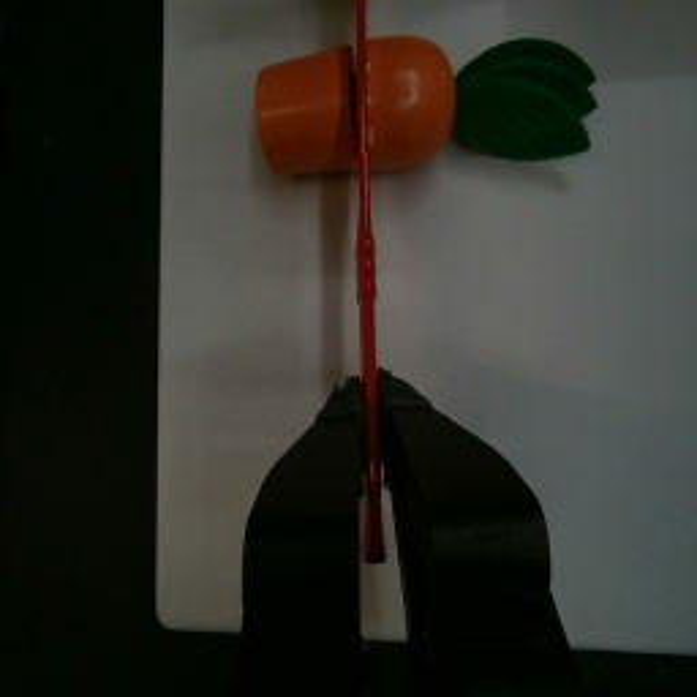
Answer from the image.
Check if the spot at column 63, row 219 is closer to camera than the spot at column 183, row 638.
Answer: no
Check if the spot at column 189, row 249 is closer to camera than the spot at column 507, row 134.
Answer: no
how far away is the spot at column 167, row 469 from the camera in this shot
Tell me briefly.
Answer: Approximately 19.5 centimeters.
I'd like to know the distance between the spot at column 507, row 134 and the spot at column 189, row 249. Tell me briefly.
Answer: 15.0 centimeters or so.
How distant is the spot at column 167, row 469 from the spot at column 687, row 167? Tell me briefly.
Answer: That's roughly 24.6 centimeters.
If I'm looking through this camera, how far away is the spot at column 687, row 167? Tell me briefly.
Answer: Estimated at 17.7 centimeters.
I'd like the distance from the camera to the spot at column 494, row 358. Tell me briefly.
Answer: Roughly 18.0 centimeters from the viewpoint.
